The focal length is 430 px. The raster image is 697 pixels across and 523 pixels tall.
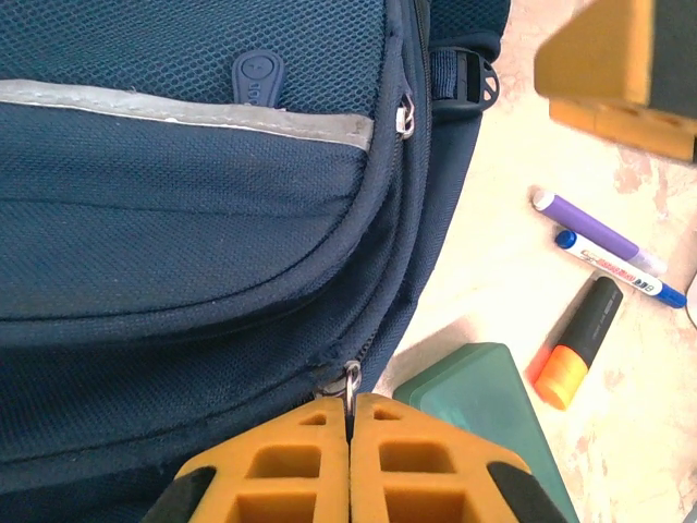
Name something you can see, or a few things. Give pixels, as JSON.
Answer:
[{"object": "student bag", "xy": [196, 218]}]

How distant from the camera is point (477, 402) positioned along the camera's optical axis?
0.740 ft

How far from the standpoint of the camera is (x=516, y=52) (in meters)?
0.317

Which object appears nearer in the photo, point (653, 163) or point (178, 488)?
point (178, 488)

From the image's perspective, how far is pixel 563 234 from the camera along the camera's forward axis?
0.298 meters

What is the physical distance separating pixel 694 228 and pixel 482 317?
0.868ft

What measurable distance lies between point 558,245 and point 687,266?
0.163 meters

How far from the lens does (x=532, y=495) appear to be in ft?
0.181

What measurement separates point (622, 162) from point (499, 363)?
23.2 centimetres

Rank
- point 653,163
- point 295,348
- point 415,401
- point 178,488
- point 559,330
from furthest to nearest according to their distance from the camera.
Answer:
point 653,163 → point 559,330 → point 415,401 → point 295,348 → point 178,488

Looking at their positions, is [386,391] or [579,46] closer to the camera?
[579,46]

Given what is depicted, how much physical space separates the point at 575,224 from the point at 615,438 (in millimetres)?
154

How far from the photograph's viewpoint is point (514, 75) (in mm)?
312

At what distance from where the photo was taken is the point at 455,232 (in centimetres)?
26.7

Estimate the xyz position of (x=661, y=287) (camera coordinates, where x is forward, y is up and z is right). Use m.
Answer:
(0.325, -0.022, 0.246)

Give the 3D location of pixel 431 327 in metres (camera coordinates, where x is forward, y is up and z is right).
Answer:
(0.249, -0.040, 0.052)

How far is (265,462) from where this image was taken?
0.071 m

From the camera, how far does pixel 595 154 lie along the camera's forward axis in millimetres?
337
